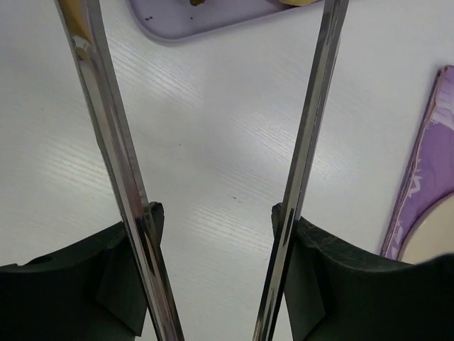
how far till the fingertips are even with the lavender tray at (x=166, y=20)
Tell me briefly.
Something like 17.5 centimeters.
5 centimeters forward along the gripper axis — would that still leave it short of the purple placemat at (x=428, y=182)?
yes
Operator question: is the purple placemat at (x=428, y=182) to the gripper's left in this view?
no
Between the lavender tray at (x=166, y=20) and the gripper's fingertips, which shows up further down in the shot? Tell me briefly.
The gripper's fingertips are further down in the shot.
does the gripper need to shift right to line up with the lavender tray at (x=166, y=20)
no
